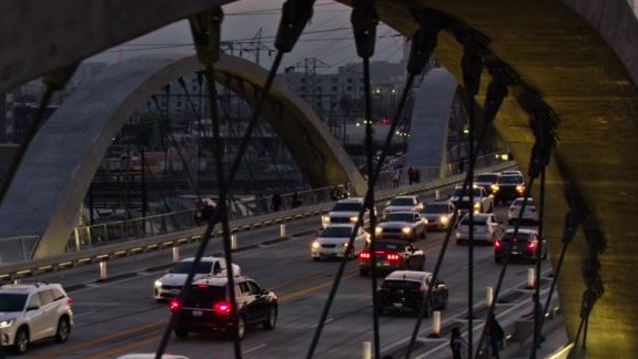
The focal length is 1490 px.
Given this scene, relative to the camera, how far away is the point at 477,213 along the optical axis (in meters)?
58.9

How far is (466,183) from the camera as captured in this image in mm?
14313

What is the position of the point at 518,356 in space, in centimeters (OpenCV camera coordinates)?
(377, 335, 2822)

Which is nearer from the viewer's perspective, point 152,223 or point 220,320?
point 220,320

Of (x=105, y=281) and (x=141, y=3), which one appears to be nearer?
(x=141, y=3)

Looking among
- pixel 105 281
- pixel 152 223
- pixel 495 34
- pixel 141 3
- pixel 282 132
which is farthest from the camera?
pixel 282 132

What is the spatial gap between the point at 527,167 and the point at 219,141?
1048 cm

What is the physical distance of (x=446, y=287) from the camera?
3791 centimetres

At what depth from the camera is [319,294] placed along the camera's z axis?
40.3 m

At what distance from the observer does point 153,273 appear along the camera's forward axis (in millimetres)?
45190

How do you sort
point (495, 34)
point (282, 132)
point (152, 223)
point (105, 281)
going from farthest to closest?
point (282, 132)
point (152, 223)
point (105, 281)
point (495, 34)

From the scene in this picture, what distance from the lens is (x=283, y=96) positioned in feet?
230

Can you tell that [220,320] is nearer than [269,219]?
Yes

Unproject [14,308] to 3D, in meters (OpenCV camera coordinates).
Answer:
(-6.31, 2.68, 30.71)

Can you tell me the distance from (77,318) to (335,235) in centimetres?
1463

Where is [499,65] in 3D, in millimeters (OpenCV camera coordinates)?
(1924, -1208, 16033)

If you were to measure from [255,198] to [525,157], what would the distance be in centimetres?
4633

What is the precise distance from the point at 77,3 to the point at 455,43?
903 centimetres

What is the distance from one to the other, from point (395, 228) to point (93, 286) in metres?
10.9

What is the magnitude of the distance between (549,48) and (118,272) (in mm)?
31333

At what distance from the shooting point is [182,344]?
3218 cm

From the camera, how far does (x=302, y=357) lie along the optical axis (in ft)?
98.0

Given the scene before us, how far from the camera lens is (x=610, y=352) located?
21.7 metres
